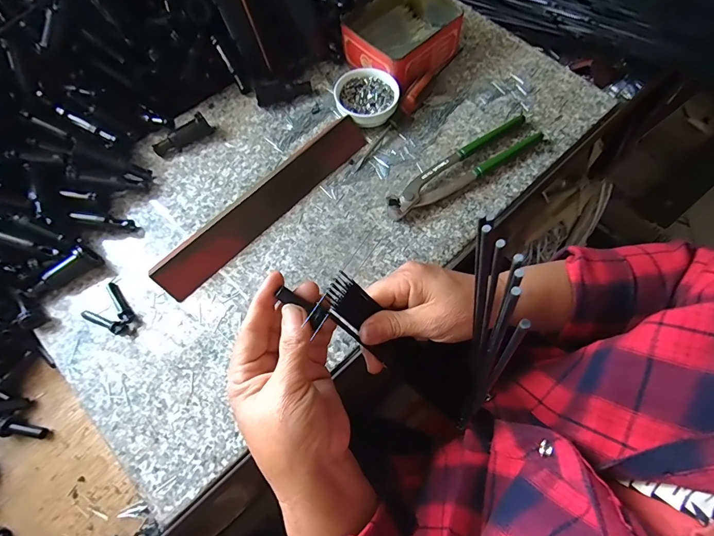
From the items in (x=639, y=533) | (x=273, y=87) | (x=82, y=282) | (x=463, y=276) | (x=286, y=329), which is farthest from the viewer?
(x=273, y=87)

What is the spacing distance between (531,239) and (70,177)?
857 millimetres

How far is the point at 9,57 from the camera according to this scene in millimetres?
414

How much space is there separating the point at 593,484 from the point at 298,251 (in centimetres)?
30.4

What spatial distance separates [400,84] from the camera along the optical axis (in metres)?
0.439

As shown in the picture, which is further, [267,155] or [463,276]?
[267,155]

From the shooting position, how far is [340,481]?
233 mm

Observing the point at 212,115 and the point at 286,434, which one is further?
the point at 212,115

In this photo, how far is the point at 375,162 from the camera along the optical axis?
0.426 m

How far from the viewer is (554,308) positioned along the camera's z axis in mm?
299

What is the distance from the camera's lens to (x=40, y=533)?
0.321 metres

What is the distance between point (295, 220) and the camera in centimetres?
40.3

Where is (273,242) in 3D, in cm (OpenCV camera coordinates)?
(-8.4, -2.4, 39.3)

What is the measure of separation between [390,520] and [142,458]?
0.699 feet

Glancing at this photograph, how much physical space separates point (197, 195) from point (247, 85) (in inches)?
6.23

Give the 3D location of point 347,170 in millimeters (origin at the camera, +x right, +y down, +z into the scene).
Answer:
(-8, -108, 425)

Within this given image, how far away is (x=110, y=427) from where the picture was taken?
328 mm

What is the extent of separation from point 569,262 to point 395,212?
170mm

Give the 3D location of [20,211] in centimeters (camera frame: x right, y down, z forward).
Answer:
(-31.9, -5.2, 38.6)

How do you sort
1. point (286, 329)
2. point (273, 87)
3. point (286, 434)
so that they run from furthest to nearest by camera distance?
1. point (273, 87)
2. point (286, 329)
3. point (286, 434)

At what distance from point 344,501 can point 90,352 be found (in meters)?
0.278

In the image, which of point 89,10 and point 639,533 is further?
point 89,10

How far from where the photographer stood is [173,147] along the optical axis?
0.452m
